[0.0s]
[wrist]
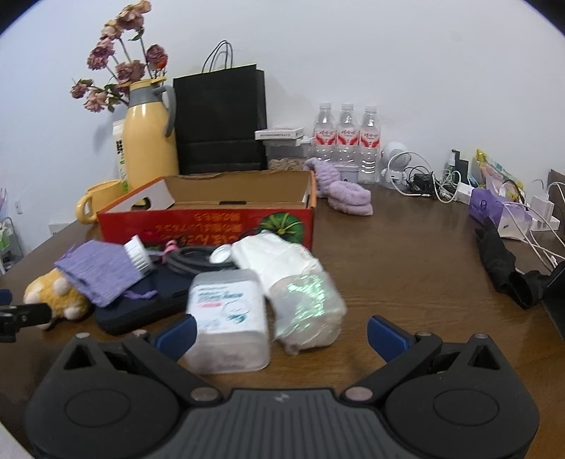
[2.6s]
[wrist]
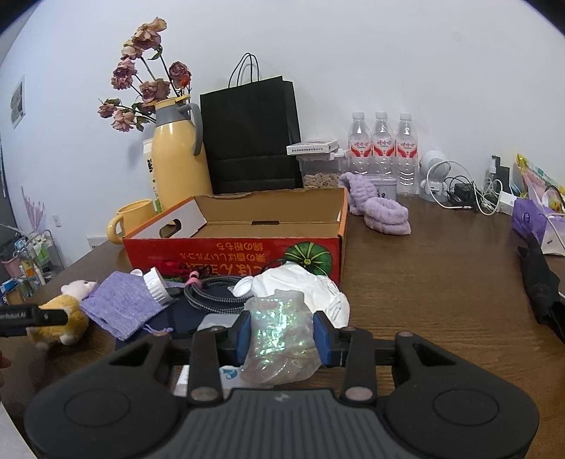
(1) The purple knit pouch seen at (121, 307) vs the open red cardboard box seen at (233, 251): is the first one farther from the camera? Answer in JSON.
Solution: {"value": false}
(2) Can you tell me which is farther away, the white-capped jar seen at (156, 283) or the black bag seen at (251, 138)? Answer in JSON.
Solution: {"value": "black bag"}
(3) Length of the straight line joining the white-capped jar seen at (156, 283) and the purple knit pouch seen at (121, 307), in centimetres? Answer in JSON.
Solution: {"value_cm": 5.0}
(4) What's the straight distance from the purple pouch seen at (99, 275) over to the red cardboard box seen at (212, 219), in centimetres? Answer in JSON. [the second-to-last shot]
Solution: {"value_cm": 15.5}
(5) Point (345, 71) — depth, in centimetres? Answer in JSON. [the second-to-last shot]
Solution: {"value_cm": 59.5}
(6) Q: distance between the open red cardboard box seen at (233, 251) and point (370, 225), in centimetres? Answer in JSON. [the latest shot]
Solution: {"value_cm": 26.7}
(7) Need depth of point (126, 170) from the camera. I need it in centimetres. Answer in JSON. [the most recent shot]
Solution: {"value_cm": 91.9}
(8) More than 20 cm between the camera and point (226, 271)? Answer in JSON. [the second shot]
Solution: {"value": true}
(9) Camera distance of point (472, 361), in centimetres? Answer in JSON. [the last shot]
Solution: {"value_cm": 18.1}
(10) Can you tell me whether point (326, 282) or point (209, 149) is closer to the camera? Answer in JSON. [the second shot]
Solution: {"value": "point (326, 282)"}
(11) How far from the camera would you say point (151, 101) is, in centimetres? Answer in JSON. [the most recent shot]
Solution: {"value_cm": 54.2}
